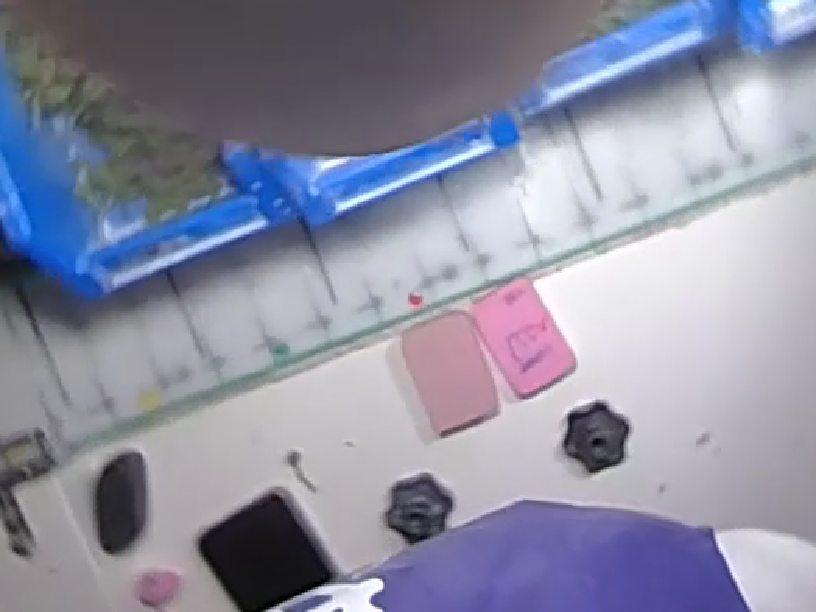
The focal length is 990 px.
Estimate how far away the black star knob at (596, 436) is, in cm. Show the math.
Endpoints: (595, 400), (595, 474)
True span ≈ 4.9 cm
Span in pixels = 474 - 400 = 74 px
Distance = focal length · true span / span in pixels = 990 · 4.9 / 74 = 65.6 cm
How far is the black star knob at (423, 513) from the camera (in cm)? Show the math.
Endpoints: (419, 473), (419, 542)
True span ≈ 4.7 cm
Span in pixels = 542 - 473 = 69 px
Distance = focal length · true span / span in pixels = 990 · 4.7 / 69 = 67.4 cm
